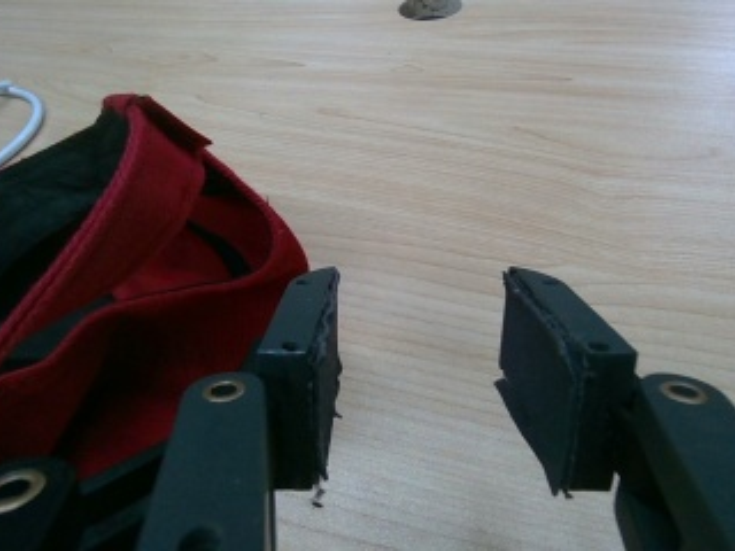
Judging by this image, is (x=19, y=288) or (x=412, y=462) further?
(x=19, y=288)

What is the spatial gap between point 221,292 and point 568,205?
0.530 feet

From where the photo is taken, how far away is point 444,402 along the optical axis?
170 millimetres

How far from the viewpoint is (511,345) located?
0.10m

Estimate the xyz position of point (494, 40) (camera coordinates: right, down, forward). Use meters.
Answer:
(0.087, -0.161, 0.338)

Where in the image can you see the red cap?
(99, 334)

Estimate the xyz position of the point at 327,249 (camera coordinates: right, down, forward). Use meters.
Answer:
(-0.018, -0.012, 0.224)

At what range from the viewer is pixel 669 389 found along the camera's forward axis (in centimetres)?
6.9

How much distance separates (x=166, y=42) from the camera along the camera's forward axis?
397mm

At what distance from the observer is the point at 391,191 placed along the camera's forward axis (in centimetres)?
24.5

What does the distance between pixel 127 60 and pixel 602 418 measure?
0.42 metres

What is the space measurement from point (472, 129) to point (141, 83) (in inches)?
9.45

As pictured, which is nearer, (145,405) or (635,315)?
(145,405)

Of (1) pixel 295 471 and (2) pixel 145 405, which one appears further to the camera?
(2) pixel 145 405

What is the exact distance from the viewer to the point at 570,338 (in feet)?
0.25

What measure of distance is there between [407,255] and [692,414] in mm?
157

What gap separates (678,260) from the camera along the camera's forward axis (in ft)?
0.65

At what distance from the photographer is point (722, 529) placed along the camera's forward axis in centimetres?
4.6
